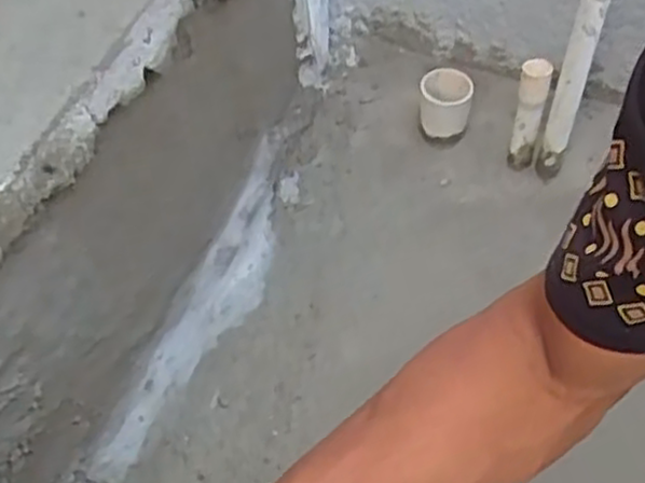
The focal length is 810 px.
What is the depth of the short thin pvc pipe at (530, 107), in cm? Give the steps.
Endpoints: (540, 58), (515, 169)
Real size ≈ 10.1 cm
Apparent size = sqrt((540 - 515)^2 + (169 - 58)^2) = 114 px
Distance from the camera = focal length * real size / apparent size = 810 * 10.1 / 114 = 71.8 cm
